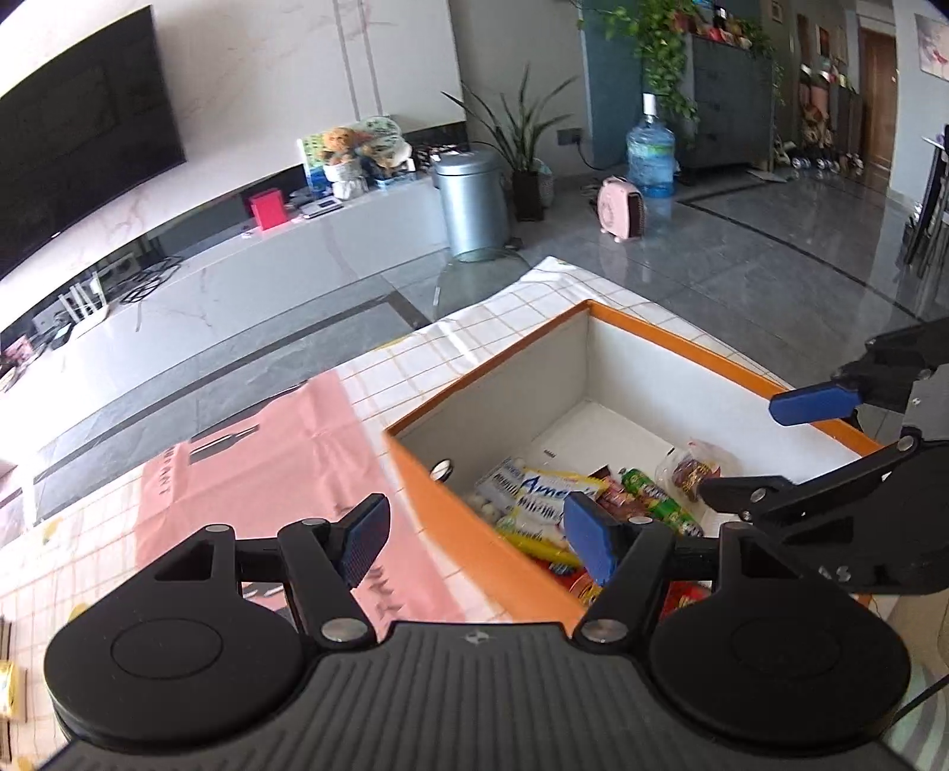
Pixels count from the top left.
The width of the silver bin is 9.6 inches.
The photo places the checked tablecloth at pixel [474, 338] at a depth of 21.3 inches.
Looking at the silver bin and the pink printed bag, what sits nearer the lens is the pink printed bag.
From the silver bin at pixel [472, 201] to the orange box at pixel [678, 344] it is 54.6 inches.
